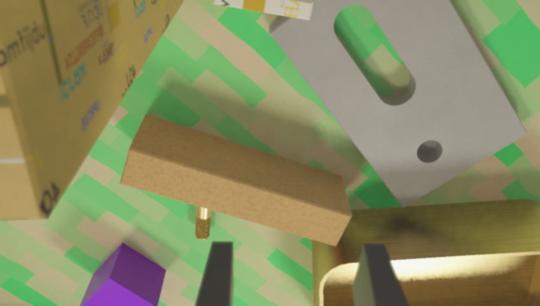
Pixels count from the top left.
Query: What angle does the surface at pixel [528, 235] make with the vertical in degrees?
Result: ~0 degrees
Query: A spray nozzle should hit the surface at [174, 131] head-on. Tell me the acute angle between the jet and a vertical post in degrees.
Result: ~90 degrees
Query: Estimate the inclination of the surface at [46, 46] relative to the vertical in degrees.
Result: ~0 degrees
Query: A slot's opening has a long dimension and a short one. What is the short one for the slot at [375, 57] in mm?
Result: ~18 mm
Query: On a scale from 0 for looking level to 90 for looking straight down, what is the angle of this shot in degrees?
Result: ~63 degrees
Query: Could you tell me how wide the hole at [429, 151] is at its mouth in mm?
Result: ~13 mm
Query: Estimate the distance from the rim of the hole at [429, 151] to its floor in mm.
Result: ~9 mm
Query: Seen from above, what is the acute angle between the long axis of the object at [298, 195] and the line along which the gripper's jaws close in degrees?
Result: ~18 degrees
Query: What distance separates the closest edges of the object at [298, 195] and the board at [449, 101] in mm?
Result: ~17 mm
